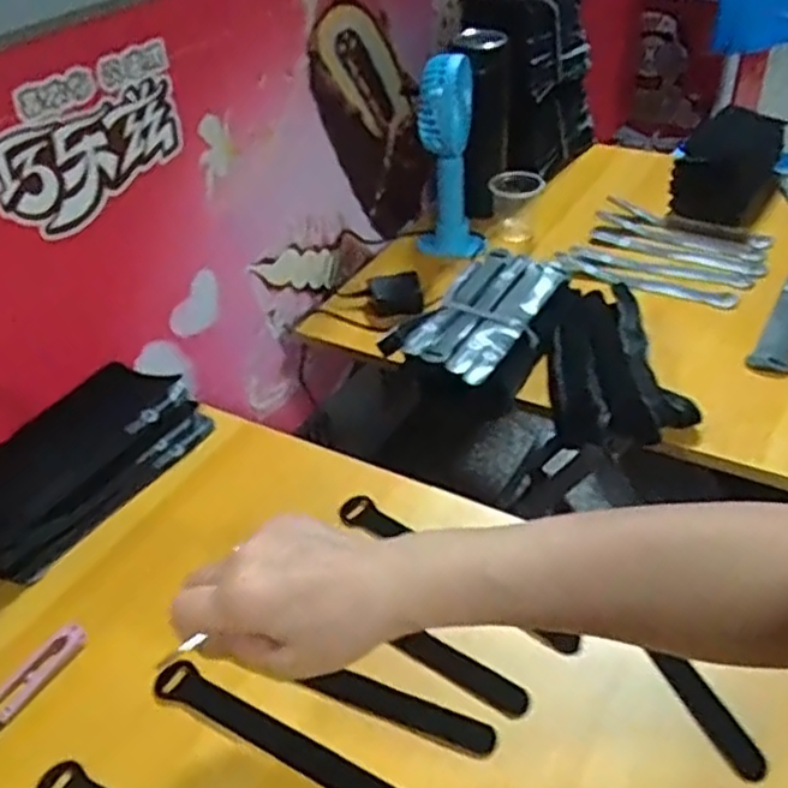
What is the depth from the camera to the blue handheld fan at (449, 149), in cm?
90.0
